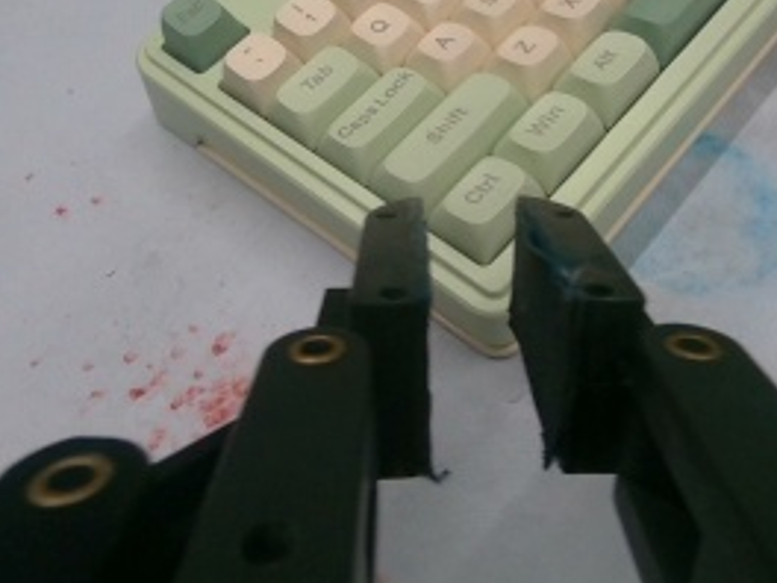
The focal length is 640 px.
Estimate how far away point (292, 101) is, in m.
0.161
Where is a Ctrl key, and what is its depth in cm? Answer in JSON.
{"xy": [487, 204], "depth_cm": 14.0}
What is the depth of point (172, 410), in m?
0.163
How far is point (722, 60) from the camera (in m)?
0.158
